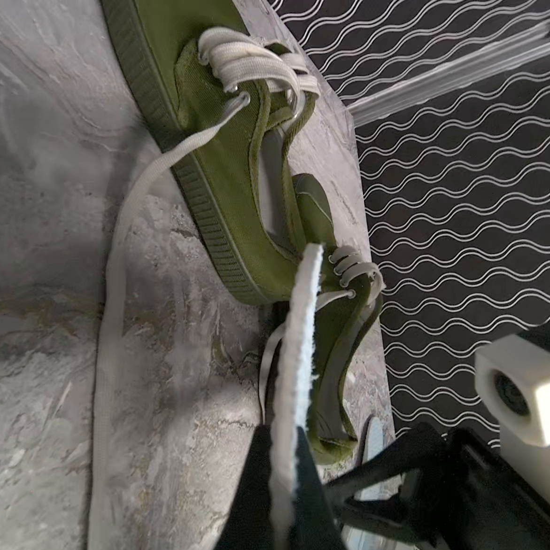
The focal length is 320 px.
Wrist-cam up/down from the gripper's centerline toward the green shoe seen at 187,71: Up.
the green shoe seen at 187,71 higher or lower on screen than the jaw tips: Higher.
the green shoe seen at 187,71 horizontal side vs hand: Left.
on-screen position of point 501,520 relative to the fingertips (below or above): Below.
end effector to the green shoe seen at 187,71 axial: 154 mm.
